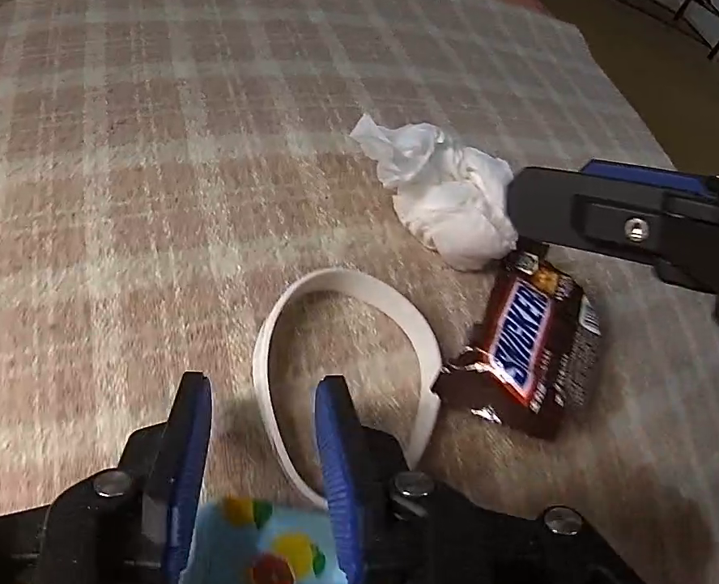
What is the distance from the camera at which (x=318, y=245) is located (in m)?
0.17

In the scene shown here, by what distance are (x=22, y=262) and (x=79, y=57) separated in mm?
106

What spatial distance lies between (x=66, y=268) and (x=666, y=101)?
170.5 centimetres

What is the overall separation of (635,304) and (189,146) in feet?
0.73

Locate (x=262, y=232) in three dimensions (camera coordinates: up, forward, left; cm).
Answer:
(2.0, 16.6, 3.3)

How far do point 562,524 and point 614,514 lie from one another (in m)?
0.13

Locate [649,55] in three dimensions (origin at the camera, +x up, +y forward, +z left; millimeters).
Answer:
(819, 1461, -1118)

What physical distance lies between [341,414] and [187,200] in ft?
0.33

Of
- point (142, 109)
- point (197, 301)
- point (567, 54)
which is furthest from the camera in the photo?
point (567, 54)

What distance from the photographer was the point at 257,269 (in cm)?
15.9

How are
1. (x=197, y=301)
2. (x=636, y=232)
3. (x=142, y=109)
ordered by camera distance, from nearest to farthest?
(x=636, y=232), (x=197, y=301), (x=142, y=109)

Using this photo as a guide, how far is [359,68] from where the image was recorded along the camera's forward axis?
23.1 cm

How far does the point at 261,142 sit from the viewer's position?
7.27 inches

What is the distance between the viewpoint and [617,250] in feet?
0.36

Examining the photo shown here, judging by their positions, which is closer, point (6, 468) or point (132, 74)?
point (6, 468)

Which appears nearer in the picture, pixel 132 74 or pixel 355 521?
pixel 355 521

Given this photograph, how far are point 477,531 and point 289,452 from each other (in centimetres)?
7.8

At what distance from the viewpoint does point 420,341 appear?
0.17 m

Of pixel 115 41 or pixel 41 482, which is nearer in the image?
pixel 41 482

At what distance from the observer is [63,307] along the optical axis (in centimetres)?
12.8

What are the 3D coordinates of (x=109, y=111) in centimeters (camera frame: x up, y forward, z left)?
(7.1, 16.7, 9.5)

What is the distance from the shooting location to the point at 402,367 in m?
0.16

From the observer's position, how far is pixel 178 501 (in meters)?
0.08
